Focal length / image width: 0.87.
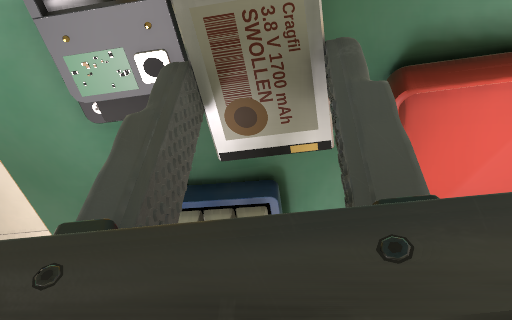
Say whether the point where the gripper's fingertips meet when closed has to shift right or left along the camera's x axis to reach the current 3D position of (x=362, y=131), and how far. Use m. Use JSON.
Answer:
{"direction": "right", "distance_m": 0.022}

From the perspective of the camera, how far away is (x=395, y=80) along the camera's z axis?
20.5cm

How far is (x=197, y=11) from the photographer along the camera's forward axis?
134 mm

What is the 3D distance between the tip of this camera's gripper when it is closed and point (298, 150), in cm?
3.2

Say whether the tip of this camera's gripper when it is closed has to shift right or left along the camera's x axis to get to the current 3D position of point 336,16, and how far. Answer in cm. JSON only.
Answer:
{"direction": "right", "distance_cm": 3.4}

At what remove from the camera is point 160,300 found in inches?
2.35

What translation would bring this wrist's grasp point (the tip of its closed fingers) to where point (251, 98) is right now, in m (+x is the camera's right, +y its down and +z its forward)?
(-0.003, 0.007, 0.002)

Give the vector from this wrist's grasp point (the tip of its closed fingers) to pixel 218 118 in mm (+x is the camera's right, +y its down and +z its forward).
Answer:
(-15, 13, 8)

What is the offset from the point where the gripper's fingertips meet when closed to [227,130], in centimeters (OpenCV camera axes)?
(-1.2, 1.7, 1.1)

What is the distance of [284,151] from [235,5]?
0.057 m

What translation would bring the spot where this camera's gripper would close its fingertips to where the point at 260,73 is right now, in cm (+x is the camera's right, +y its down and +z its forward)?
(0.0, 0.0, -0.4)

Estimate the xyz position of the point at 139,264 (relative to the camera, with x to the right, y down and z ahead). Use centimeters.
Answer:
(-1.7, 1.5, 6.5)

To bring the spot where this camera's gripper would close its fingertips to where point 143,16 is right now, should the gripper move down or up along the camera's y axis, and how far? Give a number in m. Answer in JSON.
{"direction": "up", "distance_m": 0.026}

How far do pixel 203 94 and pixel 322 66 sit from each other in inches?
1.61

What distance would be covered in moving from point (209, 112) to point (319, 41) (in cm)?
4.5

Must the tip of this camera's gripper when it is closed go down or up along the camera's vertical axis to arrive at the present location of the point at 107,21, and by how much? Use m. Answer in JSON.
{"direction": "up", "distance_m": 0.025}

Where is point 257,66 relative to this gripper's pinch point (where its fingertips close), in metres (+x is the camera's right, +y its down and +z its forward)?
(-0.001, -0.002, -0.006)

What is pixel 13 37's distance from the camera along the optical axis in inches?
8.41

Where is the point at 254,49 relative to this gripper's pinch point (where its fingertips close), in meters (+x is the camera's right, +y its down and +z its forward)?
(-0.002, -0.007, -0.009)

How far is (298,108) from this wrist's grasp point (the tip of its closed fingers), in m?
0.017
